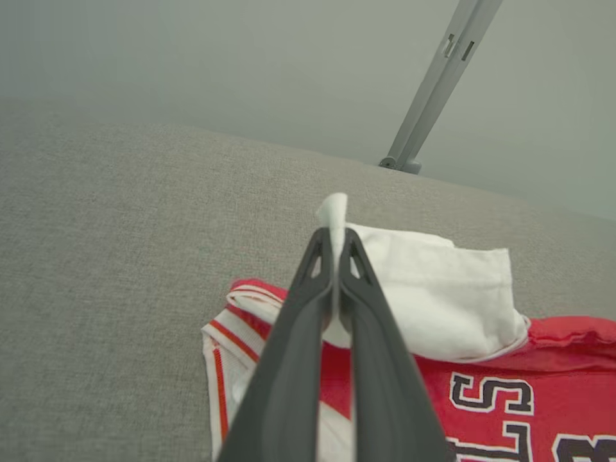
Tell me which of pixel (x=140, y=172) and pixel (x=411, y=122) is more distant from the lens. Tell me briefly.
In this photo, of pixel (x=140, y=172) and pixel (x=411, y=122), the more distant one is pixel (x=411, y=122).
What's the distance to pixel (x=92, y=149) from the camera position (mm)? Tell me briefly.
The estimated depth of pixel (x=92, y=149) from the camera is 278 millimetres.
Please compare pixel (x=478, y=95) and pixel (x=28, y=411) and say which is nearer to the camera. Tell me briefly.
Checking pixel (x=478, y=95) against pixel (x=28, y=411), the one with less depth is pixel (x=28, y=411).
